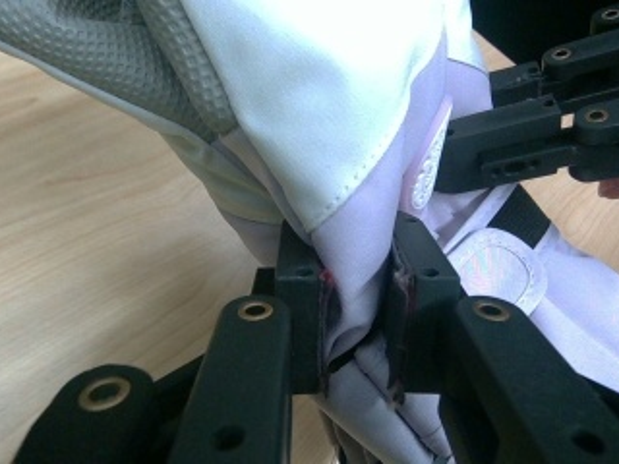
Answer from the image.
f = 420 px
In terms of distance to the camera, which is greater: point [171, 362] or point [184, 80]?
point [171, 362]
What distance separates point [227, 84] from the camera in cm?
6.6 centimetres
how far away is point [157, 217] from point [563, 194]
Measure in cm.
31.0 centimetres
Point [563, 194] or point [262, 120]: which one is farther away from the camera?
point [563, 194]
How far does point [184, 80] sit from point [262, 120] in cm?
1.5 centimetres
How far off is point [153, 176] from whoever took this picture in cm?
24.5 centimetres
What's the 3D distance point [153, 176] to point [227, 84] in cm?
19.5 centimetres
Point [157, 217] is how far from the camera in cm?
23.3 centimetres
